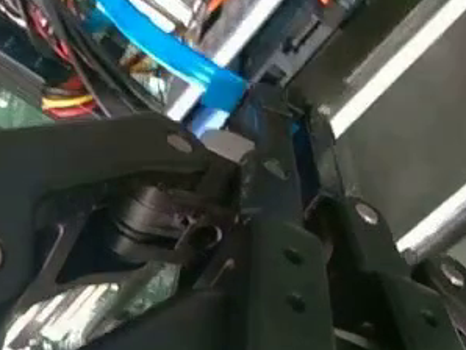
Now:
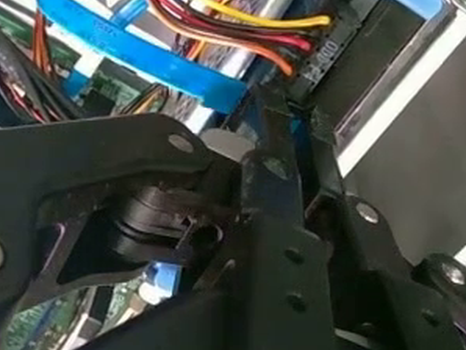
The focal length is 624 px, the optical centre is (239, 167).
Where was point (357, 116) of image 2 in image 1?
[382, 53]
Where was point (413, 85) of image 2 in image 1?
[437, 27]
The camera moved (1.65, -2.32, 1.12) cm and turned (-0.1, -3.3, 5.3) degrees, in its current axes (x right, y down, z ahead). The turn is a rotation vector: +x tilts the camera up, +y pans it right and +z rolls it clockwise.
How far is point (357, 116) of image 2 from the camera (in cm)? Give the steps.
In image 1: (382, 53)
Lens distortion: small
With the camera's turn undone = (382, 53) rotated by (0.1, 3.3, -5.3) degrees = (409, 36)
Parallax in y = 36 - 116 = -80 px
Pixels from centre = 36 - 167 = -131 px
Depth = (focal length * move down - pixels from centre * move ahead) / parallax = (624 * (-2.32) - (-131) * 1.12) / (-80) = (-1447.68 - (-146.72)) / (-80) = -1300.96 / (-80) = 16.3 cm
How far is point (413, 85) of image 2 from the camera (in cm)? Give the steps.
In image 1: (437, 27)
Lens distortion: small
With the camera's turn undone = (437, 27) rotated by (0.1, 3.3, -5.3) degrees = (463, 3)
Parallax in y = 3 - 85 = -82 px
Pixels from centre = 3 - 167 = -164 px
Depth = (focal length * move down - pixels from centre * move ahead) / parallax = (624 * (-2.32) - (-164) * 1.12) / (-82) = (-1447.68 - (-183.68)) / (-82) = -1264 / (-82) = 15.4 cm
